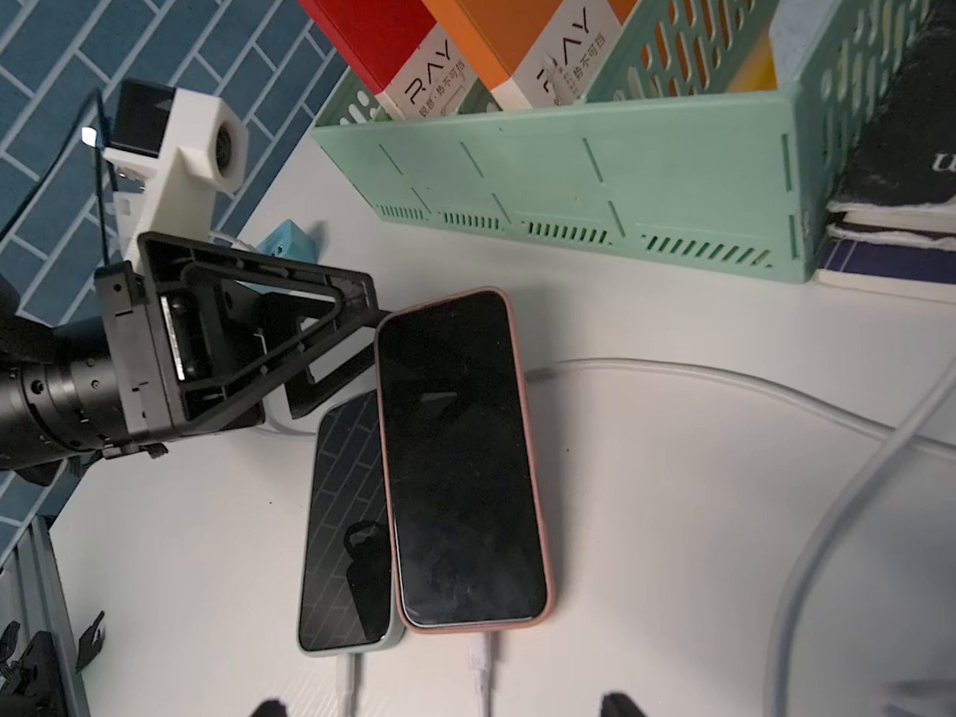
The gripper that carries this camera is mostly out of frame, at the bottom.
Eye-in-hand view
Q1. right of the claw: the pink-cased phone located at <460, 465>? Return a boolean.
A1. True

Q2. What side-to-side motion aligns the claw with the mint-cased phone located at <346, 527> in inches?
A2. 1.9 to the left

Q3. Estimate how far from the lens the mint-cased phone located at <346, 527> is. [inches] Just the number.
A3. 11.8

Q4. how far ahead of the gripper tips is the pink-cased phone located at <460, 465> along its axis
[inches] Just the number.
A4. 5.5

